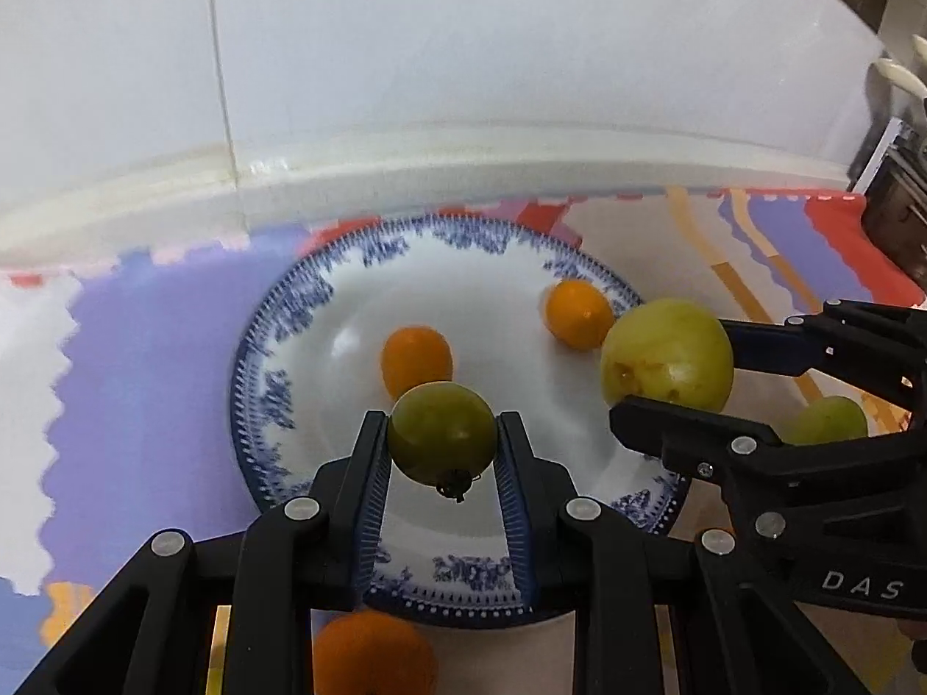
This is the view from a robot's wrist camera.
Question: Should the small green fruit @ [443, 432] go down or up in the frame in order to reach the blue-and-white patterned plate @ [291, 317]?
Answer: up

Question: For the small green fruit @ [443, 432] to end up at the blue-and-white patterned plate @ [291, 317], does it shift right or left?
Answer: left

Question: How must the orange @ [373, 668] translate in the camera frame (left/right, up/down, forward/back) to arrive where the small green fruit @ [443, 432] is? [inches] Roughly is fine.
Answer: right by 1, then up by 3, then forward by 0

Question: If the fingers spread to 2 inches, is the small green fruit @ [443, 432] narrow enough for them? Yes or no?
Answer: Yes

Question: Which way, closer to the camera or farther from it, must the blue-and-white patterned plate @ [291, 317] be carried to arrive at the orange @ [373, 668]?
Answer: closer

